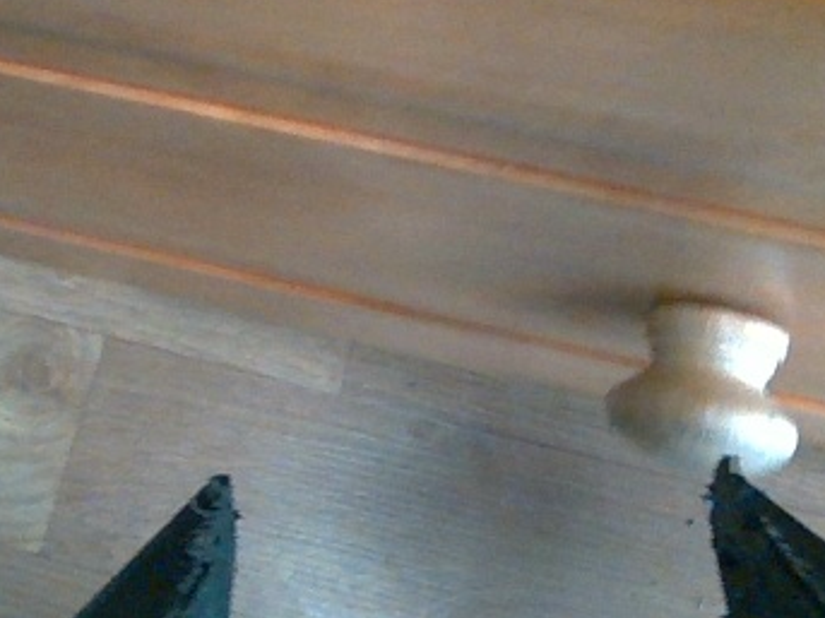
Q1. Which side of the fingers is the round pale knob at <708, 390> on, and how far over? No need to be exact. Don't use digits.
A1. right by three centimetres

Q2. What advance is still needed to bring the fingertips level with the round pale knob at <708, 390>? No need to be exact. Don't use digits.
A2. two centimetres

